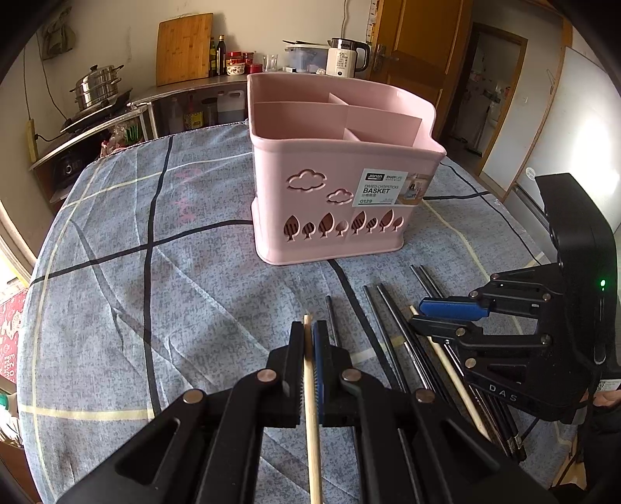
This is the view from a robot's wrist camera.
Q1. Which of these is closer to the viewer: the spot at pixel (490,301) or the spot at pixel (288,249)?
A1. The spot at pixel (490,301).

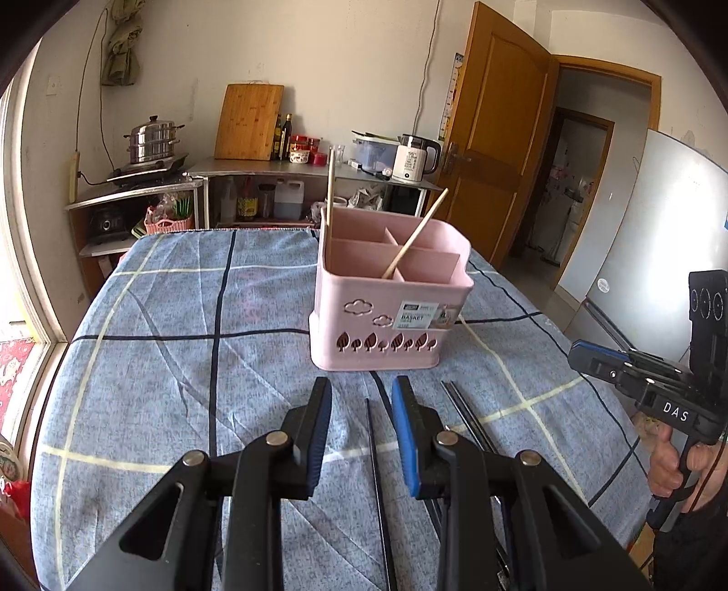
Q2. Which of these is closer to the viewer: the spot at pixel (442,332) or the spot at pixel (173,132)?
A2. The spot at pixel (442,332).

